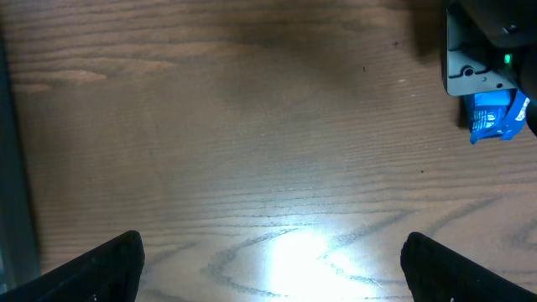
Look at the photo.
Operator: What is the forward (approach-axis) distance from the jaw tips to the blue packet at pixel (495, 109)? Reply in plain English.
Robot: For the fingertips to be even with the blue packet at pixel (495, 109), the arm must advance 0.157 metres.
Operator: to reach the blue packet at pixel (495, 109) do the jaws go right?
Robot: yes
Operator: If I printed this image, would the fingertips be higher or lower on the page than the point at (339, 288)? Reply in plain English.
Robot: The fingertips are higher in the image.
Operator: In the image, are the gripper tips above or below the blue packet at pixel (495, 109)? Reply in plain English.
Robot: The gripper tips appear below the blue packet at pixel (495, 109) in the image.
